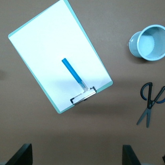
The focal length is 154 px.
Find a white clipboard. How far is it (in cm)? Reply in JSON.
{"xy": [40, 44], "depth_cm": 49.6}
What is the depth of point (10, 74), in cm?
52.1
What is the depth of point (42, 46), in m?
0.497
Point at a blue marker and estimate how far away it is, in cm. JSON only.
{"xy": [74, 74], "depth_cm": 50.1}
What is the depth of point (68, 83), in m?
0.523
